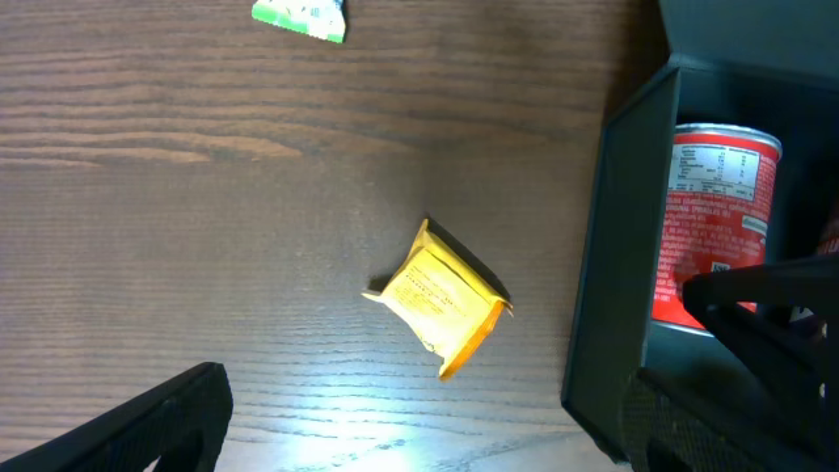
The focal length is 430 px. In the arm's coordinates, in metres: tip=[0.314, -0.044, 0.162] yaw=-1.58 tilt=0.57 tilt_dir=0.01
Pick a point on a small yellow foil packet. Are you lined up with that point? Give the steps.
Small yellow foil packet: at (438, 295)
Spot straight below the gripper: (422, 325)
Offset right in the image ≈ 0.009 m
Offset up in the image ≈ 0.017 m
Image right, in the arm's axes = (cos(yaw), sin(yaw)) = (cos(-1.58), sin(-1.58)) = (-0.009, -1.000)
Image up, in the arm's axes = (-sin(yaw), cos(yaw)) = (1.000, -0.009)
Move = offset right × image right + offset up × image up = 0.009 × (-0.009, -1.000) + 0.017 × (1.000, -0.009) = (0.017, -0.009) m
Goal = tip + move = (0.314, -0.044) + (0.017, -0.009) = (0.331, -0.053) m
Distance to move = √(0.017² + (-0.009)²) = 0.019 m
Lined up (within 0.02 m)? 0.019 < 0.02, so yes
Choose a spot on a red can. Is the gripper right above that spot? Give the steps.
Red can: at (726, 156)
Spot straight below the gripper: (422, 325)
Offset right in the image ≈ 0.145 m
Offset up in the image ≈ 0.085 m
Image right, in the arm's axes = (cos(yaw), sin(yaw)) = (cos(-1.58), sin(-1.58)) = (-0.009, -1.000)
Image up, in the arm's axes = (-sin(yaw), cos(yaw)) = (1.000, -0.009)
Move = offset right × image right + offset up × image up = 0.145 × (-0.009, -1.000) + 0.085 × (1.000, -0.009) = (0.084, -0.146) m
Goal = tip + move = (0.314, -0.044) + (0.084, -0.146) = (0.398, -0.190) m
Distance to move = √(0.084² + (-0.146)²) = 0.168 m
Lined up (within 0.02 m)? 0.168 ≥ 0.02, so no
